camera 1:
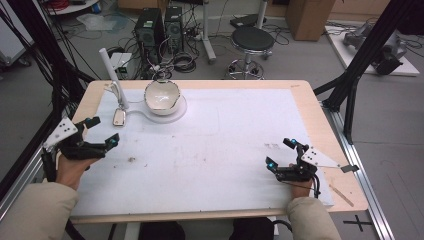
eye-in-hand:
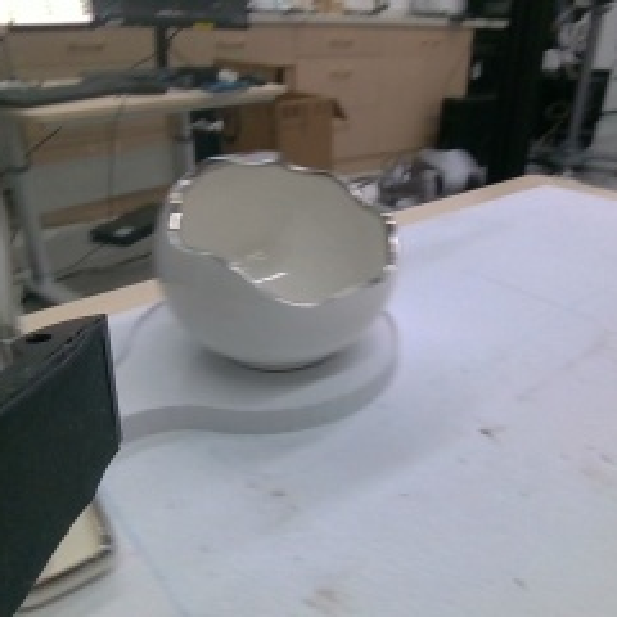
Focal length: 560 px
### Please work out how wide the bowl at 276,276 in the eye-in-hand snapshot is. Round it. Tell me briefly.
Somewhere near 5 in.

